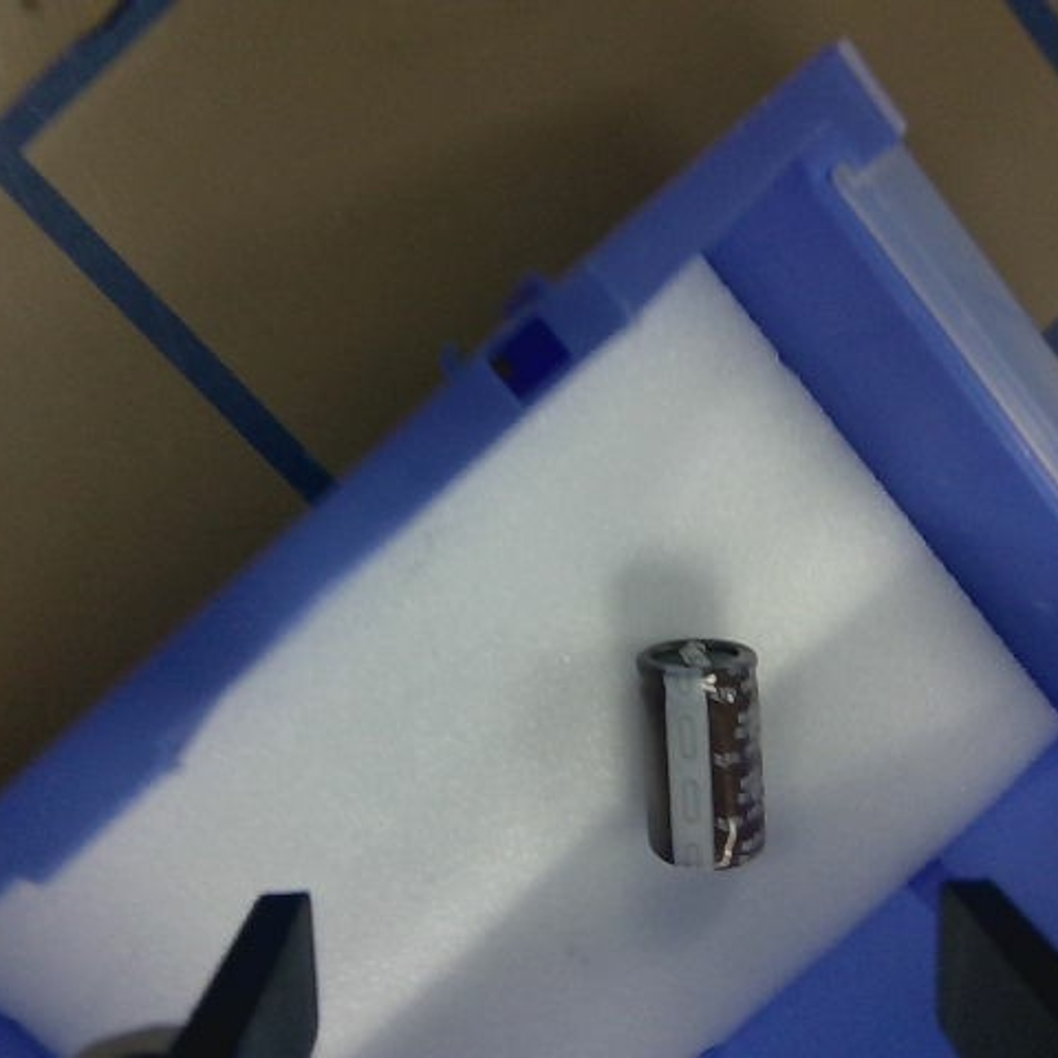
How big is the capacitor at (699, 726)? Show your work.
Physical size ≈ 6.2 cm
Edge pixels: (696, 639), (706, 868)
Size in pixels = √((706 − 696)² + (868 − 639)²) = 229 px
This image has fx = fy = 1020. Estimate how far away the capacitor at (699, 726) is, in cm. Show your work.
Depth = focal length × physical size / size in pixels = 1020 × 6.2 / 229 = 27.6 cm
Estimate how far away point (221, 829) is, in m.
0.278
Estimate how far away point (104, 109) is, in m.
0.260
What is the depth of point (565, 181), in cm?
27.4
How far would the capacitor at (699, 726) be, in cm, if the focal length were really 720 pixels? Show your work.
Depth = focal length × physical size / size in pixels = 720 × 6.2 / 229 = 19.5 cm
